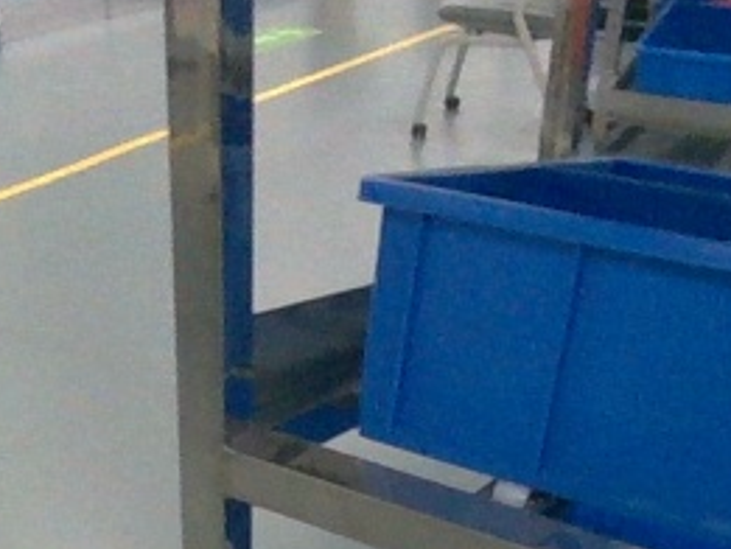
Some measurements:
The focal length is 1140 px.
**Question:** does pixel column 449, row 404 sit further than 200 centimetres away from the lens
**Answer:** no

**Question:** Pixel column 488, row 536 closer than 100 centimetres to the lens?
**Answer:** yes

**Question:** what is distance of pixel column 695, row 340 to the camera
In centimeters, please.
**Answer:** 64.6 centimetres

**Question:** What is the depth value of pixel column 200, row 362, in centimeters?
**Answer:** 72.3 centimetres

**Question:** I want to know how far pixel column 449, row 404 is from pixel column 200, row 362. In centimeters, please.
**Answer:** 16.2 centimetres

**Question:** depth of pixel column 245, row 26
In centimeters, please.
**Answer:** 67.3 centimetres

